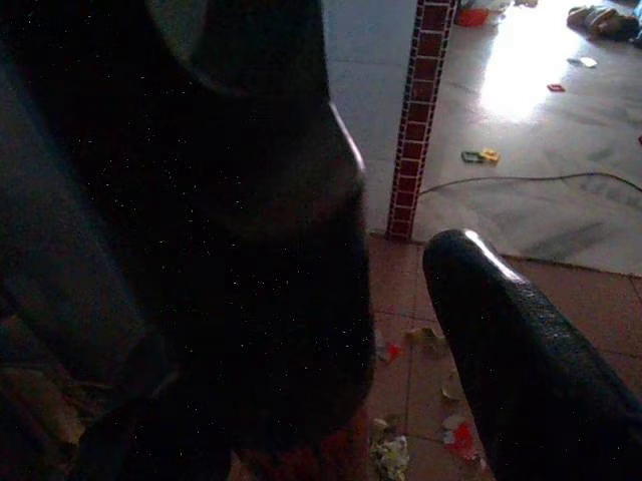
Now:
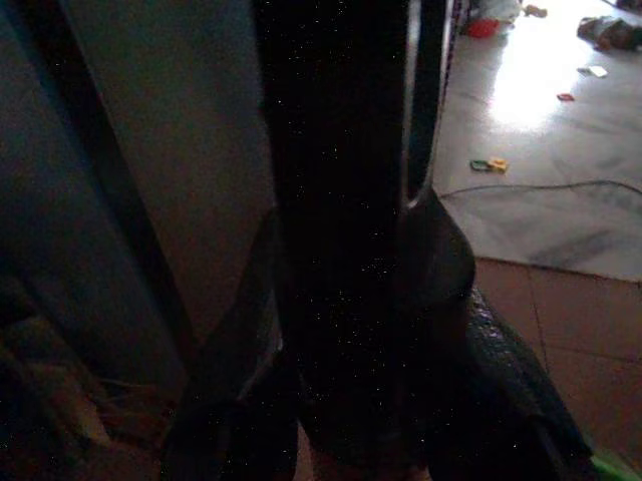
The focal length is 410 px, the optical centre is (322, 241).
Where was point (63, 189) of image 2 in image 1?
[33, 182]
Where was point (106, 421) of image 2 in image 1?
[88, 425]
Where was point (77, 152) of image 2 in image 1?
[46, 141]
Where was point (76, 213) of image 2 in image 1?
[48, 208]
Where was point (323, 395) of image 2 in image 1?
on the gripper
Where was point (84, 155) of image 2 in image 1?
[54, 144]
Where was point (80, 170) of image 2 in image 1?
[51, 161]
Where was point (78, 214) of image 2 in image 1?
[51, 209]
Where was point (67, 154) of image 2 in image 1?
[35, 143]
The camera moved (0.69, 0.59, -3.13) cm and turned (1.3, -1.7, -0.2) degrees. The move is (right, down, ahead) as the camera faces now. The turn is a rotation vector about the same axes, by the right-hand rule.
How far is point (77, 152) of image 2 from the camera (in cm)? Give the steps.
Match in image 1: (46, 141)
Lens distortion: small
Without the rotation = (46, 141) rotated by (-1.3, 1.7, 0.2) degrees = (65, 152)
Disparity in x = 65 - 77 = -12 px
Pixels from centre = 65 - 322 = -257 px
Depth = (focal length × move right - pixels from centre × move ahead) / disparity = (410 × 0.69 - (-257) × (-3.13)) / (-12) = (282.9 - 804.41) / (-12) = -521.51 / (-12) = 43.5 cm
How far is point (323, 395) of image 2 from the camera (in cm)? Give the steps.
Match in image 1: it moves with the camera, so can't triangulate
Estimated depth ≈ 6.9 cm
